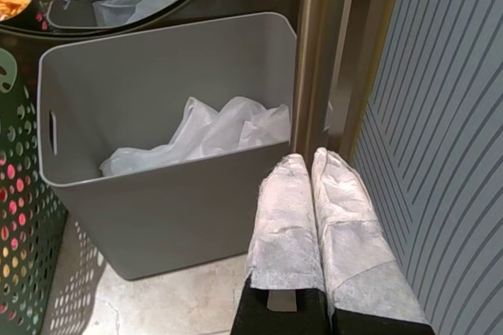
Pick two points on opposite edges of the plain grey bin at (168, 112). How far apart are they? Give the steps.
Real size ~ 36.8 cm
Opposite edges: (155, 30), (194, 263)
Size in the image = sqrt((194 - 155)**2 + (263 - 30)**2) = 236 px
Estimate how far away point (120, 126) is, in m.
0.787
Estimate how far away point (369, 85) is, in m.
0.390
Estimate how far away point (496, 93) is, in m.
0.221
